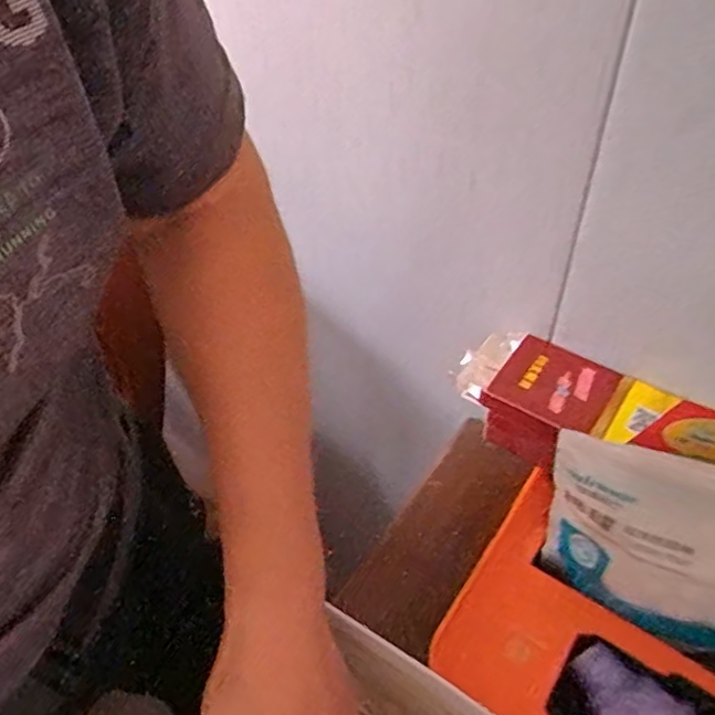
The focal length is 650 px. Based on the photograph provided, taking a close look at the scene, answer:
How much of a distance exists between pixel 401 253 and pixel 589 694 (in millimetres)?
345

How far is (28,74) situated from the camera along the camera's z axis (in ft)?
0.564

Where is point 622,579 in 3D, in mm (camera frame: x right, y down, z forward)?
(157, 131, 401)

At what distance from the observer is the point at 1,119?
0.566 feet

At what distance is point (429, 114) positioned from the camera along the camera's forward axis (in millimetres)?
446

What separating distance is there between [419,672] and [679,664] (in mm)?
161

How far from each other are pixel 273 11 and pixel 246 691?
1.453 ft

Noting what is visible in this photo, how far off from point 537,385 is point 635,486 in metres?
0.125

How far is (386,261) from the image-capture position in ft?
1.896

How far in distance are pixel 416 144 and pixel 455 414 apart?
0.274 metres

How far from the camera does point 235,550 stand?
12.27 inches

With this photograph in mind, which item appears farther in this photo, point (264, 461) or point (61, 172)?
point (264, 461)

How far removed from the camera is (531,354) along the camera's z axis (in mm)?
490

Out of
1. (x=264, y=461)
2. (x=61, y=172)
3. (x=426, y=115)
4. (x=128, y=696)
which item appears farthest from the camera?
(x=128, y=696)

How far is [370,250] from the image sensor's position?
58.2 centimetres

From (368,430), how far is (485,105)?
0.386 meters

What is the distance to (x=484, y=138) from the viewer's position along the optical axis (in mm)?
427

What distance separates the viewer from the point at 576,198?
0.411m

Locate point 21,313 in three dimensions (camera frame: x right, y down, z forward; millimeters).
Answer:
(-105, -14, 199)

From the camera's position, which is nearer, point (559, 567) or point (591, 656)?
point (591, 656)

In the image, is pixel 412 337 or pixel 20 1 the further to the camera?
pixel 412 337

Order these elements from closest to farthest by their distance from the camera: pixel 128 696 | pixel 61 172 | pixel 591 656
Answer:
pixel 61 172
pixel 591 656
pixel 128 696

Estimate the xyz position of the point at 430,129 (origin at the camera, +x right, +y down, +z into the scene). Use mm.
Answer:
(52, -163, 454)
